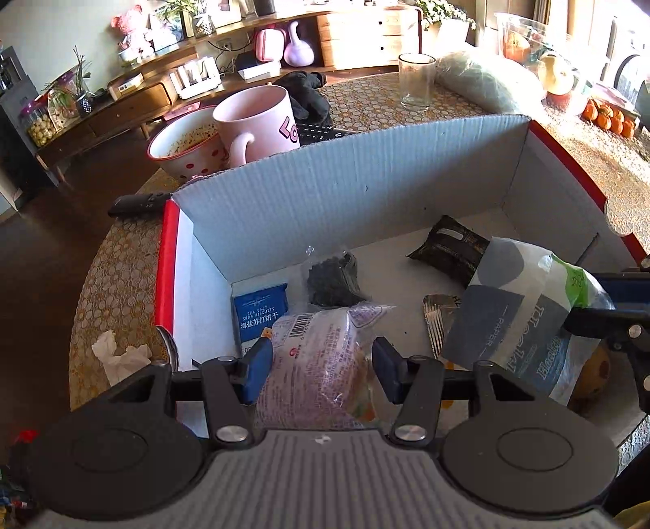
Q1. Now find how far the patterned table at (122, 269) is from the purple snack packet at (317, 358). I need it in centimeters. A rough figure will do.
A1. 29 cm

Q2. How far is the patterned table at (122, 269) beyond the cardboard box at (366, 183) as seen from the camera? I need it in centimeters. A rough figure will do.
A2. 9 cm

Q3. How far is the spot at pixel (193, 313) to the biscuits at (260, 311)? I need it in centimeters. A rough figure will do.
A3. 7 cm

